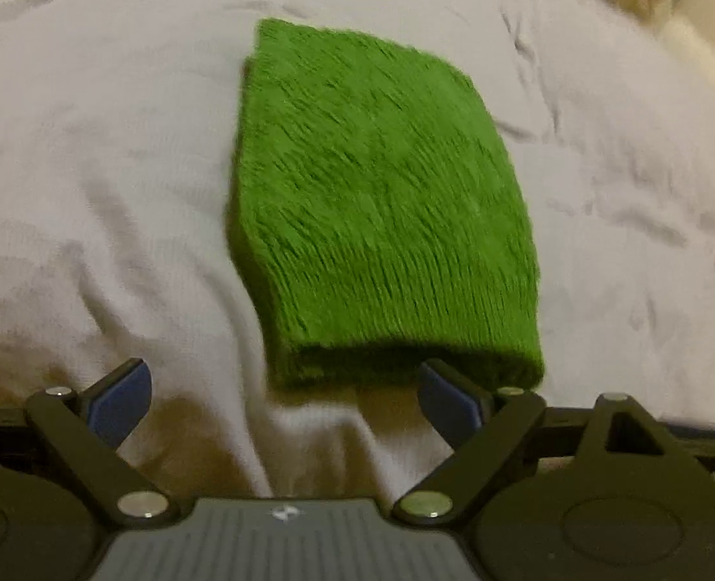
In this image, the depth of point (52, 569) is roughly 4.2 cm.
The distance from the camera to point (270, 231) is 22.6 cm.
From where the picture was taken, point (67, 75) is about 25.7 cm away.
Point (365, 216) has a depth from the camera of 24.3 cm.
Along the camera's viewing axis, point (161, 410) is 19.3 cm out.
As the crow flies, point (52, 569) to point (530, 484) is 6.7 cm.
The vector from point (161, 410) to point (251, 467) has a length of 4.8 cm.
